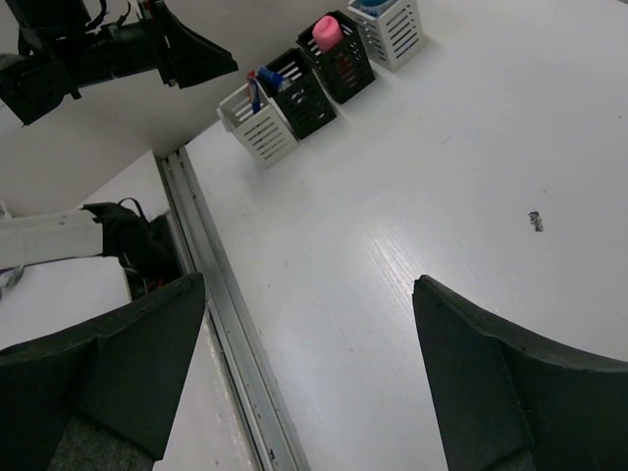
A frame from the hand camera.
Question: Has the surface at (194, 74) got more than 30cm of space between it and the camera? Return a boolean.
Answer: true

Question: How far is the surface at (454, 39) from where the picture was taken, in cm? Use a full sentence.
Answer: The surface at (454, 39) lies at roughly 64.1cm from the camera.

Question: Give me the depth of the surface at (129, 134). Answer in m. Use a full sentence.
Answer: In camera coordinates, the surface at (129, 134) has a depth of 0.785m.

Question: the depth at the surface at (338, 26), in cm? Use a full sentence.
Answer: The camera sees the surface at (338, 26) at a depth of 57.4cm.

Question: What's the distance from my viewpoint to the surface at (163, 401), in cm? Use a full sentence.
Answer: The surface at (163, 401) lies at roughly 11.2cm from the camera.

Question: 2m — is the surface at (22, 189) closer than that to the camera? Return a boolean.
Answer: true

